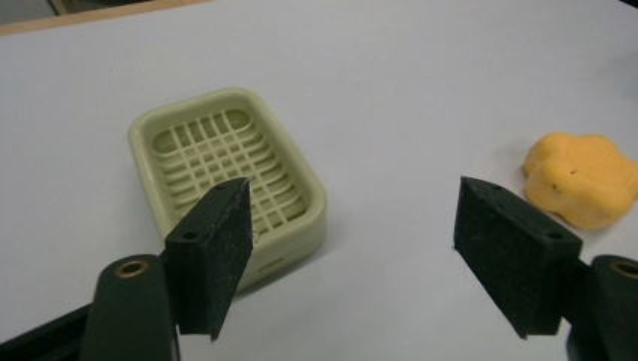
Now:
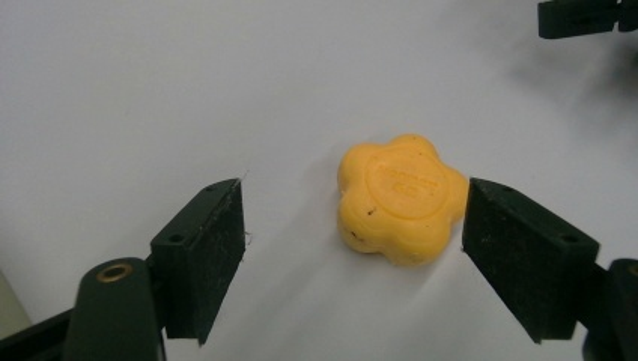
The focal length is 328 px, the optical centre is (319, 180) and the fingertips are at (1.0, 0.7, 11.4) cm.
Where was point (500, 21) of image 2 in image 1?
out of view
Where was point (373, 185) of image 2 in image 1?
[573, 157]
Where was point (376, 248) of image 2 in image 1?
[564, 205]
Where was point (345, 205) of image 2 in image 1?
[548, 166]
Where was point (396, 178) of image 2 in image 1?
[590, 156]
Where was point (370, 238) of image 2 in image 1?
[568, 191]
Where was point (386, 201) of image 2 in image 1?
[584, 168]
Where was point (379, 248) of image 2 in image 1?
[566, 205]
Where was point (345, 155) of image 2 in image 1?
[542, 138]
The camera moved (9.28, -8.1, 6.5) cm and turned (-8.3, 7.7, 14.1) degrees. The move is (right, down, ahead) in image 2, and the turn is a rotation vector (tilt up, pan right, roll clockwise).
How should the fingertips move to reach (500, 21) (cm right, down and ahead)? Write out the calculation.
Same point in image 1: out of view, so can't triangulate
Depth by eye ≈ 26.7 cm
Right of the camera ≈ 14.9 cm
Down from the camera ≈ -13.1 cm
Offset = (right, down, depth) - fingertips = (14.9, -13.1, 26.7) - (1.0, 0.7, 11.4) = (13.9, -13.8, 15.3) cm
Between the fingers? no
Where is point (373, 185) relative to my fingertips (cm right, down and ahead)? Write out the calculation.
Same point in image 1: (573, 157)
Lens distortion: small
Without the rotation = (573, 157) rotated by (8.3, -7.7, -14.1) degrees = (498, 60)
Parallax in x = 498 - 373 = 125 px
Pixels from centre = 498 - 319 = 179 px
Depth = (focal length × move right - pixels from centre × move ahead) / parallax = (328 × 9.28 - 179 × 6.5) / 125 = (3043.84 - 1163.5) / 125 = 1880.34 / 125 = 15.0 cm
Right of the camera = (x - centre x) × depth / focal length = (373 - 319) × 15.0 / 328 = 2.5 cm
Down from the camera = (y - centre y) × depth / focal length = (185 - 180) × 15.0 / 328 = 0.2 cm
Offset = (right, down, depth) - fingertips = (2.5, 0.2, 15.0) - (1.0, 0.7, 11.4) = (1.5, -0.5, 3.6) cm
Between the fingers? no
